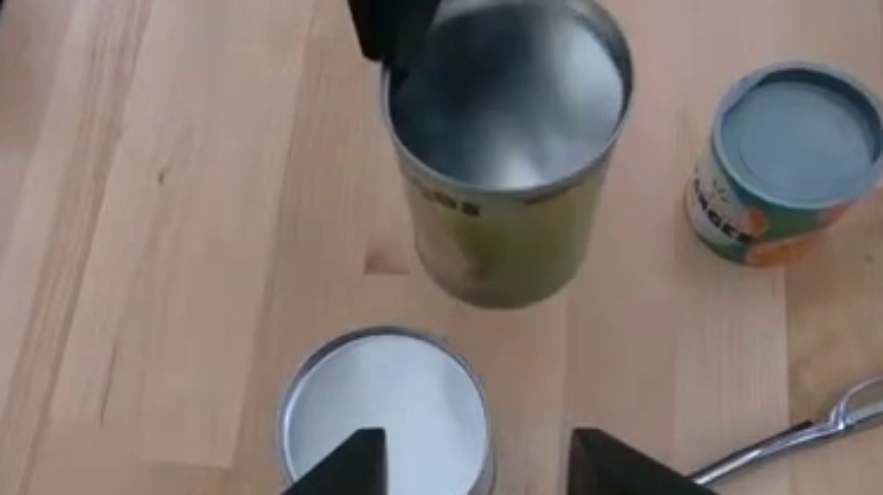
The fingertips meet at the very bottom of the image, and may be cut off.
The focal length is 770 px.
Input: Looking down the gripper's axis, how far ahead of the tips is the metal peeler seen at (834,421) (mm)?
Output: 178 mm
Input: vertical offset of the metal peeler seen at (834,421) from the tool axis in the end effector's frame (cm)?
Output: 7.8 cm down
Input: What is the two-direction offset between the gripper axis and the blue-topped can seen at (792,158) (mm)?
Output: 142 mm to the right, then 21 mm up
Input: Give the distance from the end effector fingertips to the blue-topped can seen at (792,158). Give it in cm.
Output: 25.3 cm
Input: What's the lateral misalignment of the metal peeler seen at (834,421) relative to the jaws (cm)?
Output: 16.2 cm to the right
